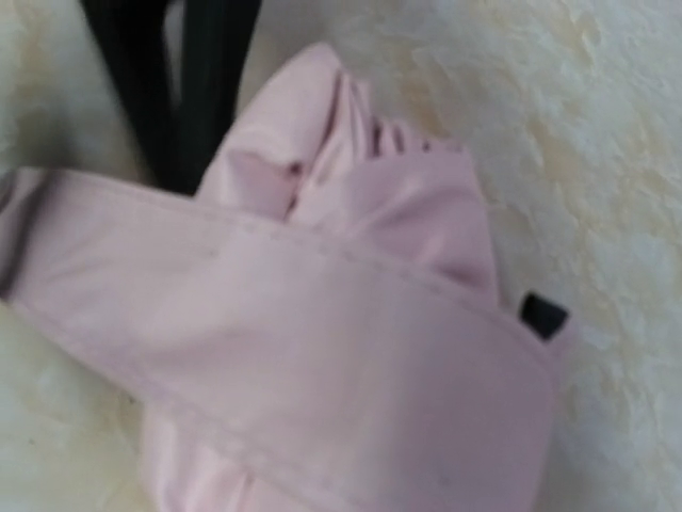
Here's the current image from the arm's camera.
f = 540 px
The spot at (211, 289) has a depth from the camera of 2.8 in.
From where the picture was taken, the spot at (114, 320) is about 3.0 in away.
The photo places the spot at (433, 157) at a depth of 3.7 in.
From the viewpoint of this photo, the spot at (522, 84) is 8.9 in away.
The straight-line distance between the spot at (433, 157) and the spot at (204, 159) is 2.1 in.
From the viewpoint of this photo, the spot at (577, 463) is 6.3 in away.
